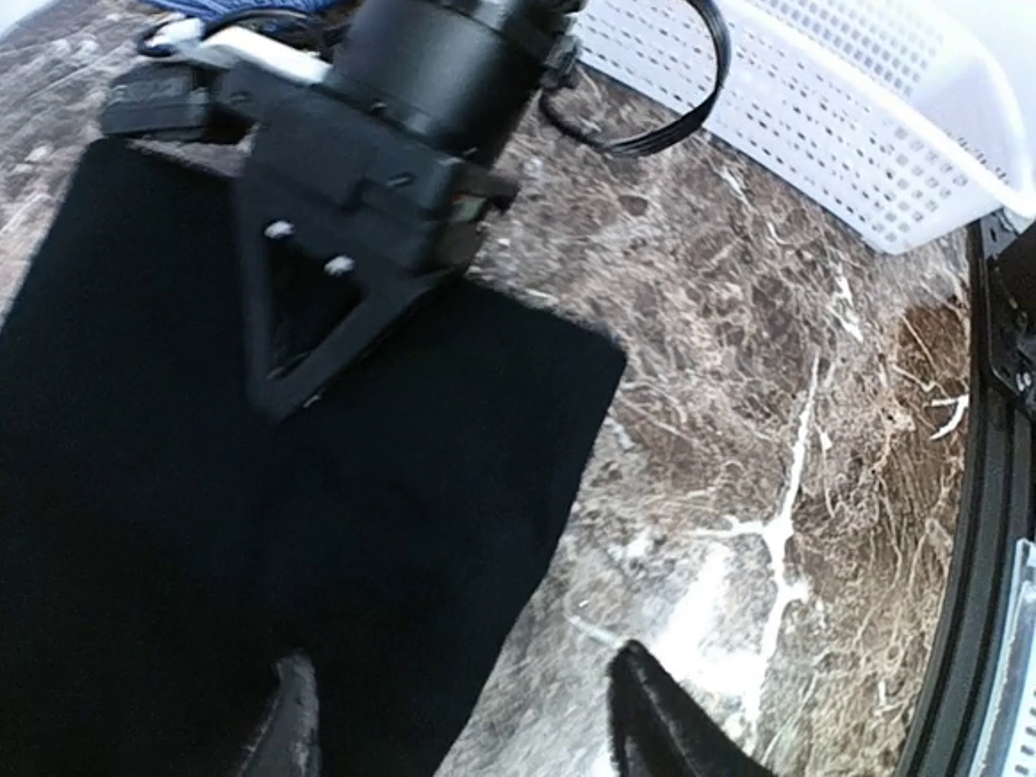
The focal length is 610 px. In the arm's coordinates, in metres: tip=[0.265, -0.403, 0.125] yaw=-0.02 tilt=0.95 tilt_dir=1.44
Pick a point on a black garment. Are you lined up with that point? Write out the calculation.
Black garment: at (118, 544)
Where the gripper would land if lowered straight down: (416, 674)
Offset right in the picture ≈ -0.110 m
Offset up in the picture ≈ 0.038 m
Picture right, in the arm's axes = (cos(yaw), sin(yaw)) = (cos(-0.02), sin(-0.02)) = (1.000, -0.020)
Picture up, in the arm's axes = (-sin(yaw), cos(yaw)) = (0.020, 1.000)
Move = offset right × picture right + offset up × picture up = -0.110 × (1.000, -0.020) + 0.038 × (0.020, 1.000) = (-0.109, 0.040) m
Target = tip + move = (0.265, -0.403) + (-0.109, 0.040) = (0.156, -0.363) m
Length of the move = √((-0.109)² + 0.040²) = 0.116 m
Lined up (within 0.02 m)? 0.116 ≥ 0.02, so no
